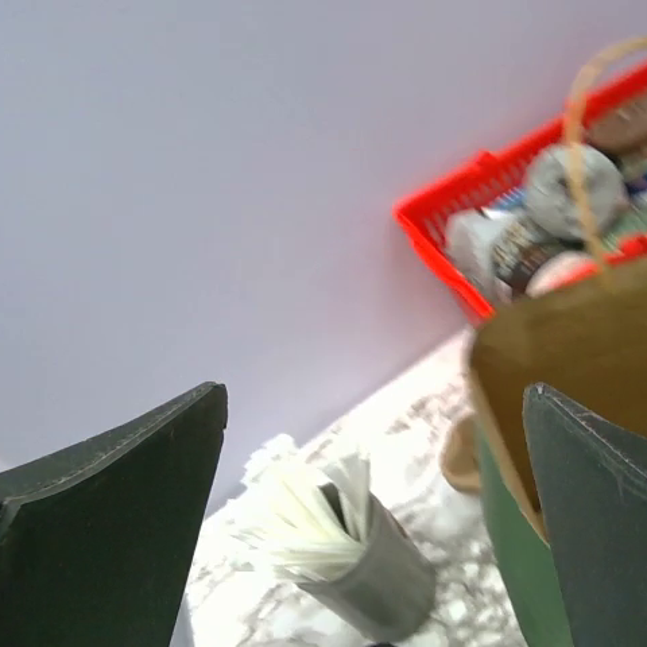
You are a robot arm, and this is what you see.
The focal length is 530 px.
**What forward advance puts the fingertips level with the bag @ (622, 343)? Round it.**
approximately 9 cm

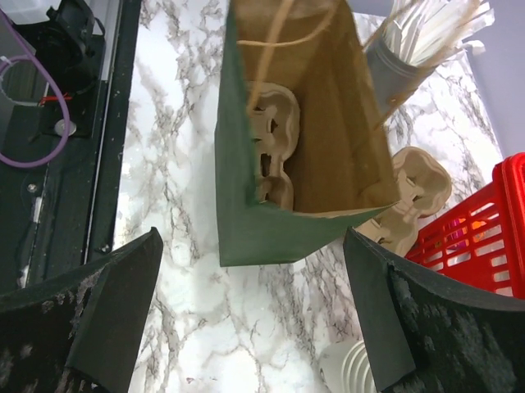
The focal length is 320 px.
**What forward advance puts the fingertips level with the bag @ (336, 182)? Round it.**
approximately 15 cm

